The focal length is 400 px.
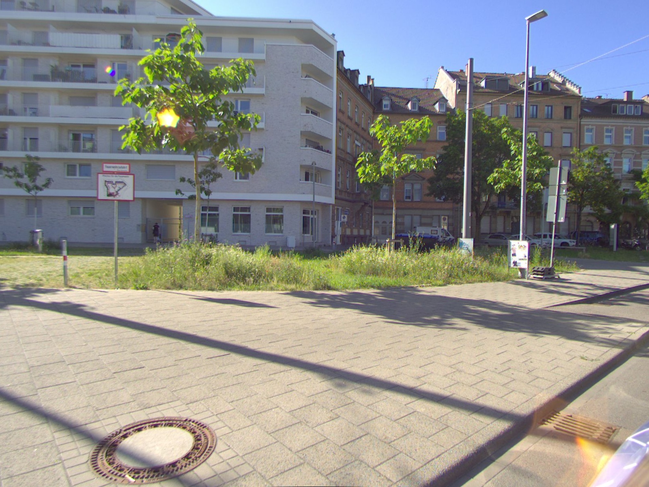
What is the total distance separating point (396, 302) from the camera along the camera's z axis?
7979mm

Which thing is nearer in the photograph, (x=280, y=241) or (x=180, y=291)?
(x=180, y=291)

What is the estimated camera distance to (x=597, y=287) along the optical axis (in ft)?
38.8

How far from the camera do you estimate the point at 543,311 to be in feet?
25.6

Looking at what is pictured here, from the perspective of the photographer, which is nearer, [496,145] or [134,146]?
[134,146]

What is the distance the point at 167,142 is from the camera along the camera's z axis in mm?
9809

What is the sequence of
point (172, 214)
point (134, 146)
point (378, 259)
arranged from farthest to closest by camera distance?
point (172, 214) > point (378, 259) > point (134, 146)

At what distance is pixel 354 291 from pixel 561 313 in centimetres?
403

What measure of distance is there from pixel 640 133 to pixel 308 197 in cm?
4599

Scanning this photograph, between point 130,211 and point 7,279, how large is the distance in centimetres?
2660

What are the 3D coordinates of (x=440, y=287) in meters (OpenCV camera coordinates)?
(2.88, 1.06, 10.07)

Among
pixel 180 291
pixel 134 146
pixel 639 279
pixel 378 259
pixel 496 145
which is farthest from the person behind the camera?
pixel 496 145

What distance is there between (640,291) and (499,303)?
22.5 ft

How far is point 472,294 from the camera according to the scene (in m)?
9.45

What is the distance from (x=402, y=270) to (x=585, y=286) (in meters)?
5.32

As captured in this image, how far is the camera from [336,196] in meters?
38.3

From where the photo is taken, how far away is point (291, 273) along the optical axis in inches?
395

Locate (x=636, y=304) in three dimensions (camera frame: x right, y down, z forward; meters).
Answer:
(7.36, 1.38, 9.65)

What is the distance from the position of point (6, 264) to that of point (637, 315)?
55.3 feet

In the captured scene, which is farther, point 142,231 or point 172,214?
point 172,214

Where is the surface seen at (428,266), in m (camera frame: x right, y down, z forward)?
(3.16, 0.67, 12.35)

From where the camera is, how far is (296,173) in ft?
111

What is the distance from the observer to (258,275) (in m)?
10.1
